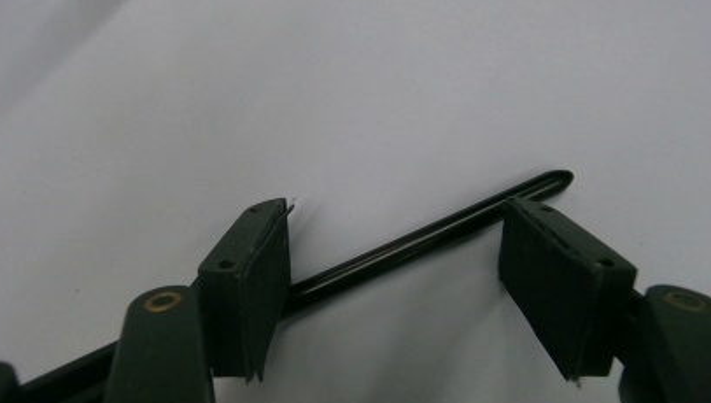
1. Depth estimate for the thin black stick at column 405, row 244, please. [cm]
Looks like 10.6 centimeters.
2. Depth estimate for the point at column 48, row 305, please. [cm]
Looks like 10.6 centimeters.
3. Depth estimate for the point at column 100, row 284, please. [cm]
Looks like 10.7 centimeters.
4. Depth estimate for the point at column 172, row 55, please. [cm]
Looks like 12.8 centimeters.
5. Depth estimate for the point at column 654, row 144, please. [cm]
Looks like 11.5 centimeters.
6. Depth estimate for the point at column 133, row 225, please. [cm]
Looks like 11.2 centimeters.
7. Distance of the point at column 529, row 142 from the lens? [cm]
Its depth is about 11.6 centimeters.
